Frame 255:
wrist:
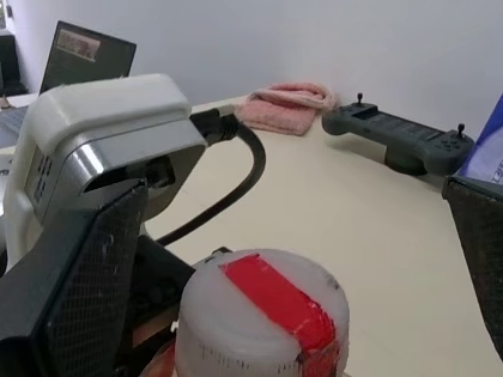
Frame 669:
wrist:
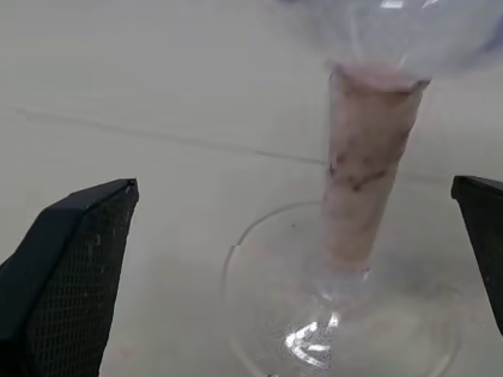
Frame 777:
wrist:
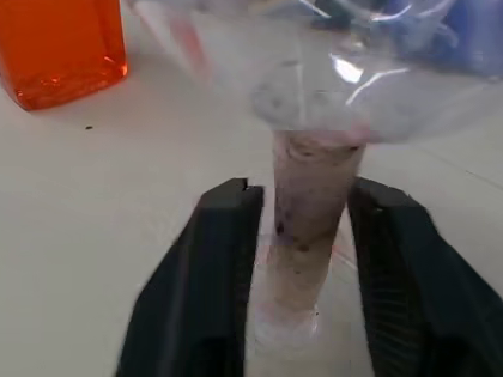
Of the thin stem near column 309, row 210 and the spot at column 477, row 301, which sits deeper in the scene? The thin stem near column 309, row 210
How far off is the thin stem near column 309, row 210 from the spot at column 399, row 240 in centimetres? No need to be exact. About 2 centimetres
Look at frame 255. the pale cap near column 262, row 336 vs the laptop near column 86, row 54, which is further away The laptop
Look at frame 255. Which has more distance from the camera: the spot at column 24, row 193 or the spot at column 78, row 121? The spot at column 24, row 193
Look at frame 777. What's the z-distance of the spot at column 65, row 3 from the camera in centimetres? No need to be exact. About 19 centimetres
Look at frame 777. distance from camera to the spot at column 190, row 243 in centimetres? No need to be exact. About 7 centimetres
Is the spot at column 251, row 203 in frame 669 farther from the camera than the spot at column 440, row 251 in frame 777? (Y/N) Y
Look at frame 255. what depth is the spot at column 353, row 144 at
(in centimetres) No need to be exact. About 75 centimetres
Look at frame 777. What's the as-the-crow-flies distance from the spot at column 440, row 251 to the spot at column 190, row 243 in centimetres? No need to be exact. About 4 centimetres
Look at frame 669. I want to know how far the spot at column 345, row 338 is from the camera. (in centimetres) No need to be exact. About 14 centimetres
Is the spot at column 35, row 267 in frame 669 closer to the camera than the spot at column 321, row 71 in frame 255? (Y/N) Y
